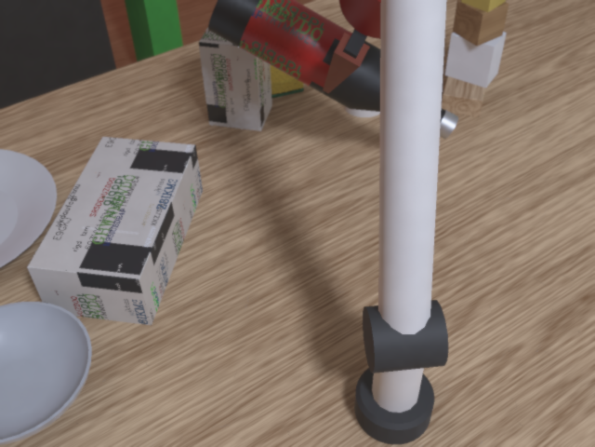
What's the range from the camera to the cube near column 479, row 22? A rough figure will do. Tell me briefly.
93 cm, roughly.

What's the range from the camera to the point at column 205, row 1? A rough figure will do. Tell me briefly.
318 cm, roughly.

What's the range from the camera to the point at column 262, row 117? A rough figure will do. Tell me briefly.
98 cm, roughly.

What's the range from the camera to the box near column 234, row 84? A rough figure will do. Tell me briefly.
93 cm, roughly.

